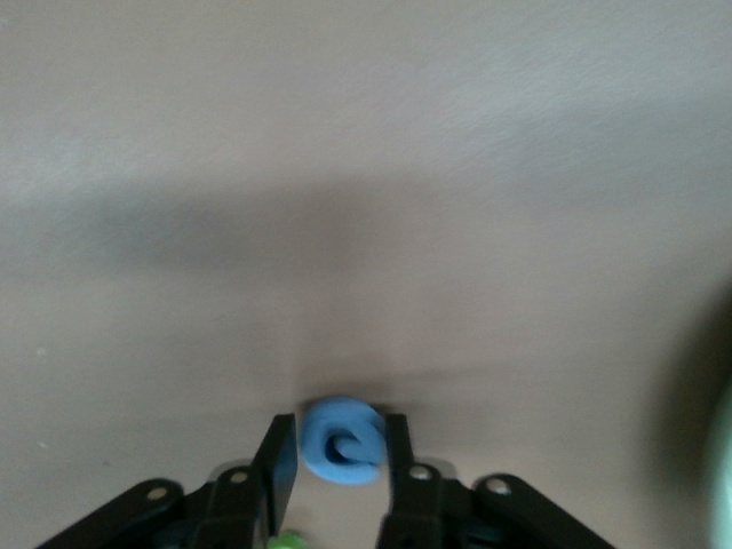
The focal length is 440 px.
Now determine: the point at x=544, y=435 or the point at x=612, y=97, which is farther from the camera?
point at x=544, y=435
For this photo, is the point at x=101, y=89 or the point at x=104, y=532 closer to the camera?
point at x=104, y=532
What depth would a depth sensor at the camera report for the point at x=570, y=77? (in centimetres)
13.7
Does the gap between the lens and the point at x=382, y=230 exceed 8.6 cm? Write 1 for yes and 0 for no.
1
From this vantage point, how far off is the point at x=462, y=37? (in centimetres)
13.4
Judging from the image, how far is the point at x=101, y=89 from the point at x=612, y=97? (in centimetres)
16.2
